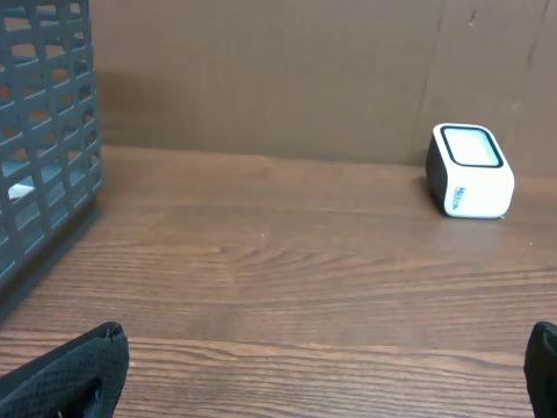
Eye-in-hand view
If this photo were placed immediately to the right of another photo, would the basket at (21, 74) be closer to the join than to this photo's outer edge?
A) yes B) no
A)

Which side edge of the image, left or right, would the white barcode scanner reach first if pushed sideways along the shortest route out?
A) left B) right
B)

